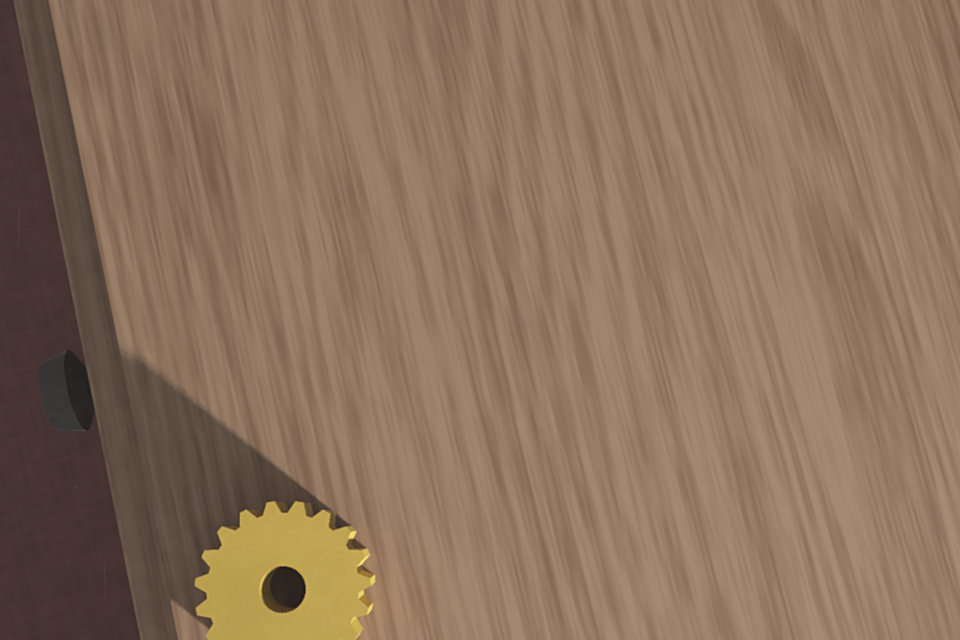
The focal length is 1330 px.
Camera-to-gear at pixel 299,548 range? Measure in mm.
The depth at the gear at pixel 299,548 is 346 millimetres.
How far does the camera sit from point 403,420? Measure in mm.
Looking through the camera, point 403,420 is about 373 millimetres away.
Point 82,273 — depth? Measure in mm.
In camera coordinates, point 82,273 has a depth of 385 millimetres.
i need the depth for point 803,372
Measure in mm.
Seen from the camera, point 803,372 lies at a depth of 378 millimetres.
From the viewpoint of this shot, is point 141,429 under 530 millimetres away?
yes
